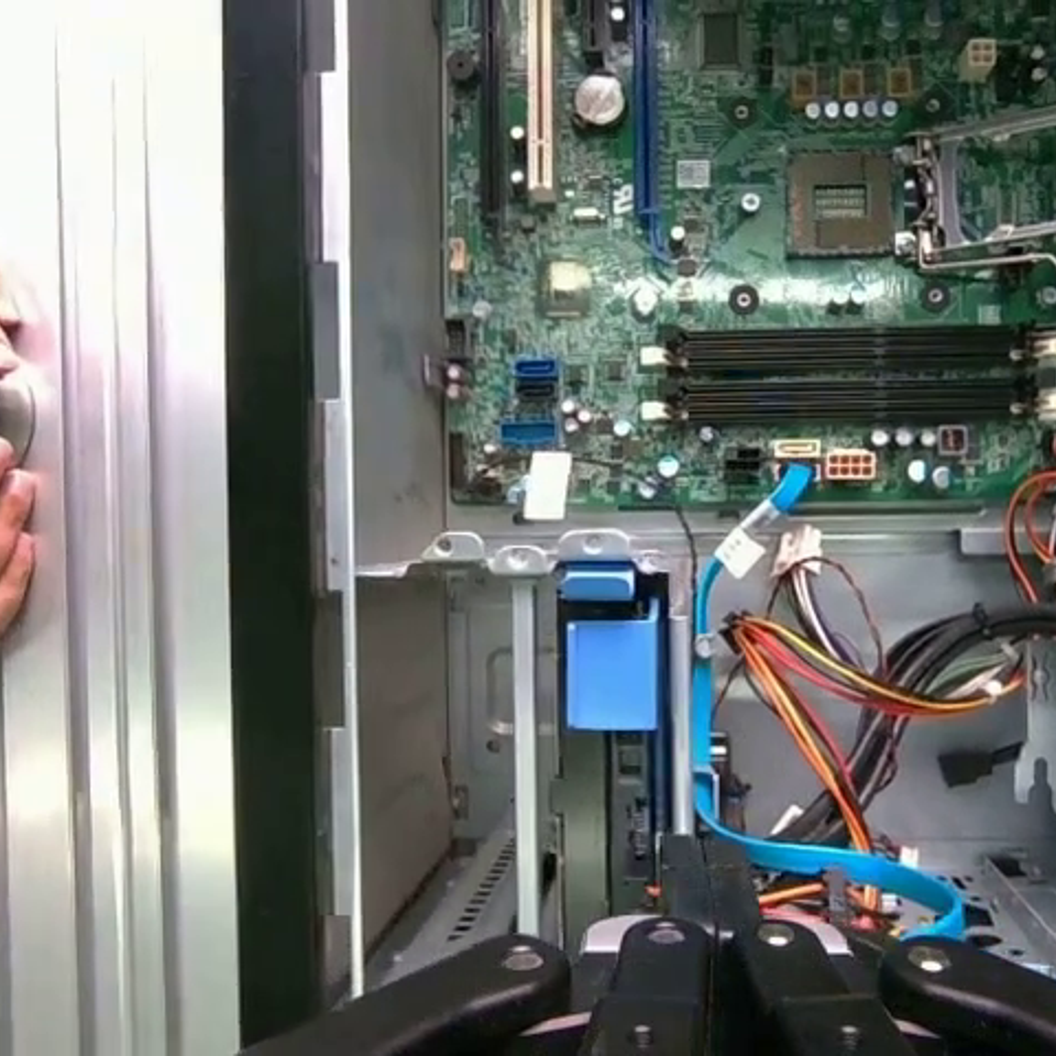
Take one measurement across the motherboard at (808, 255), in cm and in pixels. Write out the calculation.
Real size ≈ 23.4 cm
Edge pixels: (447, 255), (1054, 255)
Size in the image = 1054 − 447 = 607 px
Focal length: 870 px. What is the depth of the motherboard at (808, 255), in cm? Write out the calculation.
Distance from the camera = focal length × real size ÷ size in the image = 870 × 23.4 ÷ 607 = 33.5 cm
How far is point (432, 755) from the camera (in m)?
0.34
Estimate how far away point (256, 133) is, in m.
0.20
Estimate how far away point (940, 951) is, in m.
0.11
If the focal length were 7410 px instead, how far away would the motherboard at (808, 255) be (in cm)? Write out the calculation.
Distance from the camera = focal length × real size ÷ size in the image = 7410 × 23.4 ÷ 607 = 285.7 cm
